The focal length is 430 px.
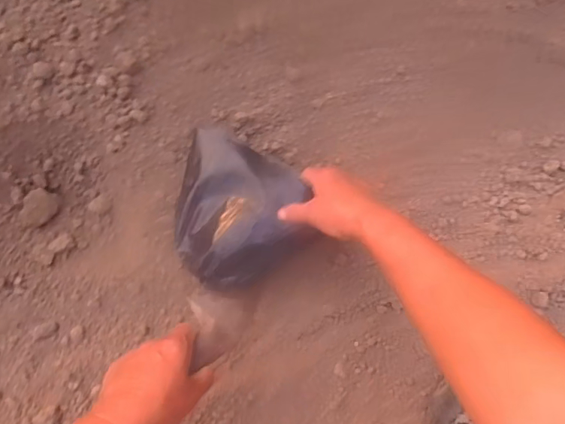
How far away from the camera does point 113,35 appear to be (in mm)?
514

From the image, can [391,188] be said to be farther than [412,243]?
Yes

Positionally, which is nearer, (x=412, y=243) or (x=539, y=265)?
(x=412, y=243)

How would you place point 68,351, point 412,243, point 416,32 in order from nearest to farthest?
point 412,243, point 416,32, point 68,351

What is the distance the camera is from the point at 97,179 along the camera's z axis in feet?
1.928

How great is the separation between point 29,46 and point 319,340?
19.99 inches

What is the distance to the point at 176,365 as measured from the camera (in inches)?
14.59

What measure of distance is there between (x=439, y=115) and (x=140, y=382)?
463 mm

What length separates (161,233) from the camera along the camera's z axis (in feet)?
1.861

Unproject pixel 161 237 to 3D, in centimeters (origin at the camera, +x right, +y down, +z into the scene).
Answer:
(-16.1, 3.4, 56.9)

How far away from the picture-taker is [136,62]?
521 millimetres

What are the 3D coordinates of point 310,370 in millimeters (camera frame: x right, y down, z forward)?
(37, 205, 552)

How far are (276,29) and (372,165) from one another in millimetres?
210

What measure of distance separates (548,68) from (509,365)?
1.522 feet

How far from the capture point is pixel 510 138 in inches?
22.12

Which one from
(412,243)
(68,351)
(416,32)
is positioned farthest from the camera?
(68,351)

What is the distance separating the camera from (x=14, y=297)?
0.576 meters

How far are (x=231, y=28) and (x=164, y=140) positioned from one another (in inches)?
6.33

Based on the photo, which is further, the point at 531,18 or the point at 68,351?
the point at 68,351

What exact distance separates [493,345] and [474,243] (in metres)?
0.323

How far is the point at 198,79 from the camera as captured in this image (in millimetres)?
531

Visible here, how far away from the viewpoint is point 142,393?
0.344 metres

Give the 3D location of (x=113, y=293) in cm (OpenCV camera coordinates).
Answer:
(-23.6, 11.4, 59.6)
